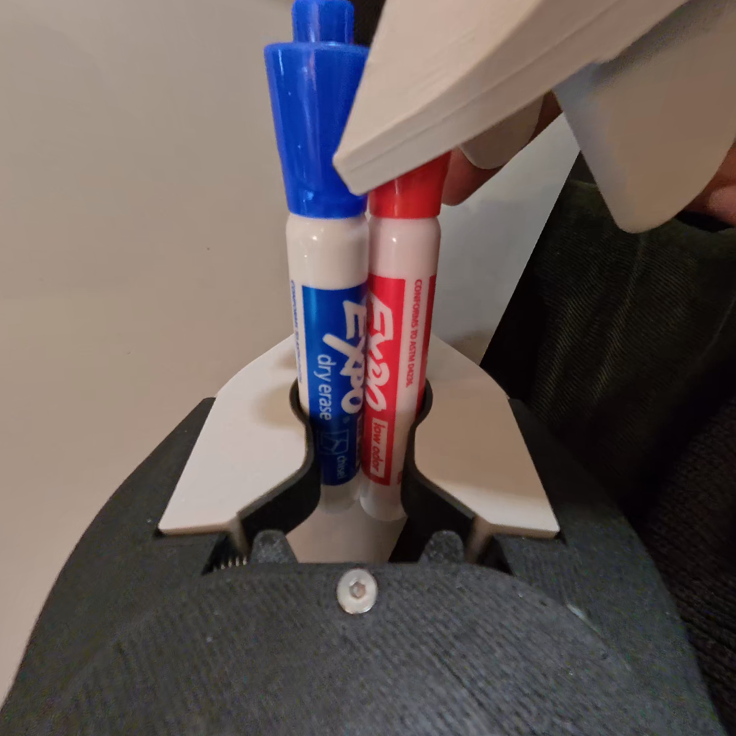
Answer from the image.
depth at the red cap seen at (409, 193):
2.5 inches
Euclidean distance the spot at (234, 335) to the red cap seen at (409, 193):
4.9 inches
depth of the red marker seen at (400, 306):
3.0 inches
